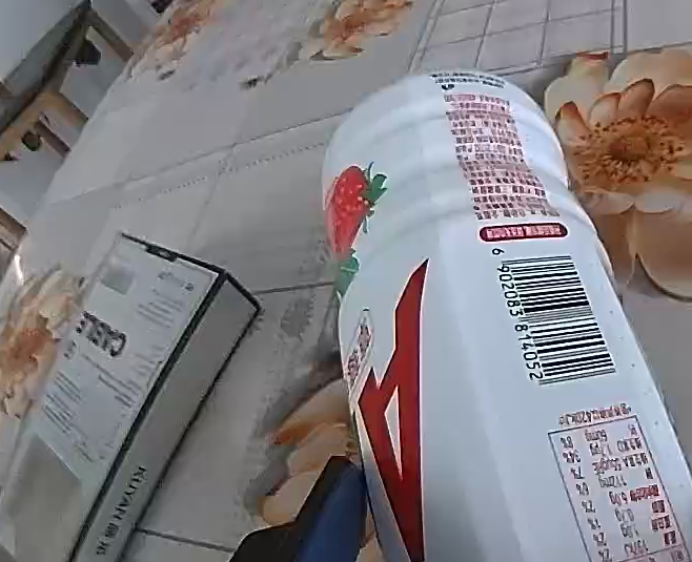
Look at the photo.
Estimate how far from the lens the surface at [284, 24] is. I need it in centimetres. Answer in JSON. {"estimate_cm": 37.2}
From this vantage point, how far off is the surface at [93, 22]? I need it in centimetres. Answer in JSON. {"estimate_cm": 133.1}
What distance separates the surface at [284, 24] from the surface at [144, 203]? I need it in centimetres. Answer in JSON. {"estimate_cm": 13.6}
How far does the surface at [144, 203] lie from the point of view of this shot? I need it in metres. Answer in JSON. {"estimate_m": 0.331}
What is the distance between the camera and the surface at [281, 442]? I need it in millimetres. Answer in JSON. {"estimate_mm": 194}
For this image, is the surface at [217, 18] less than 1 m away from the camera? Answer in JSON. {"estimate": true}
